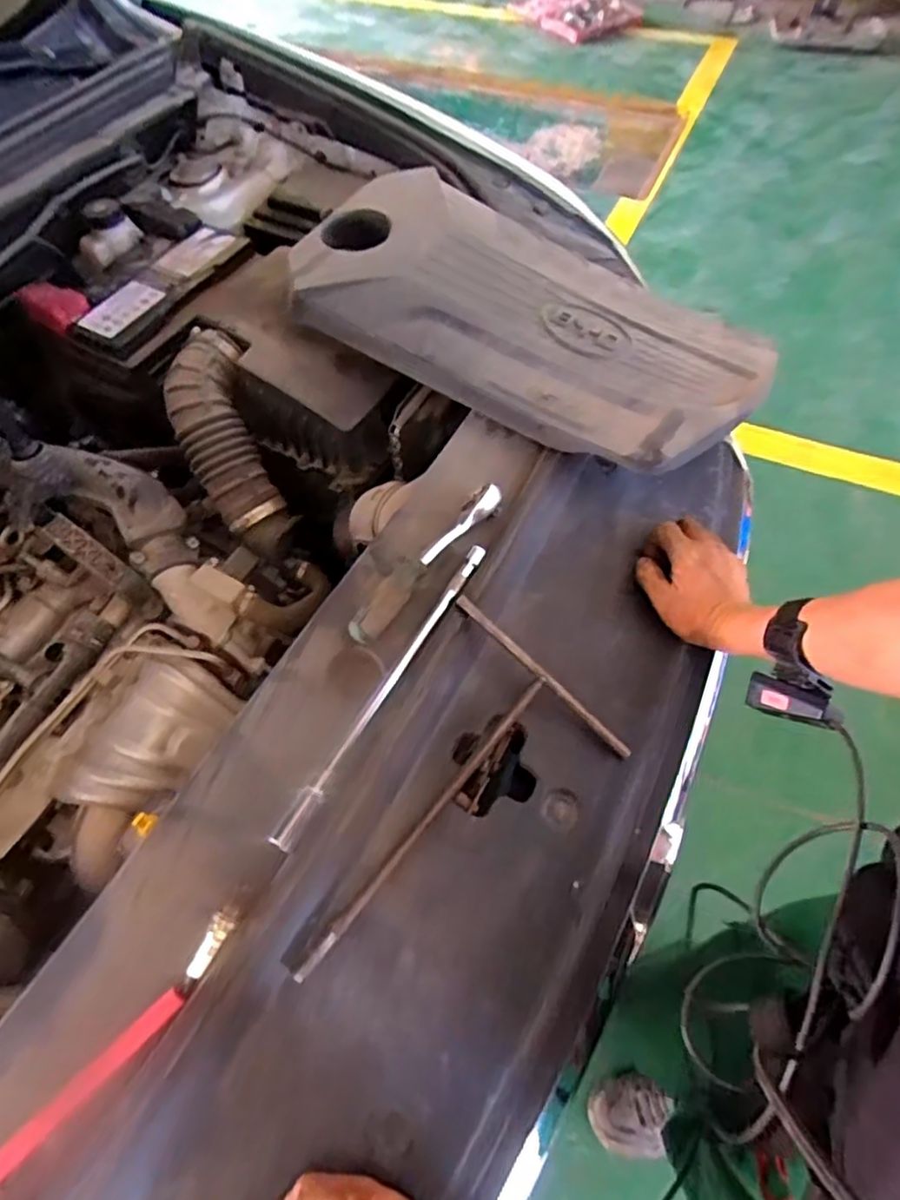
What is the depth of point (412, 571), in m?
0.564
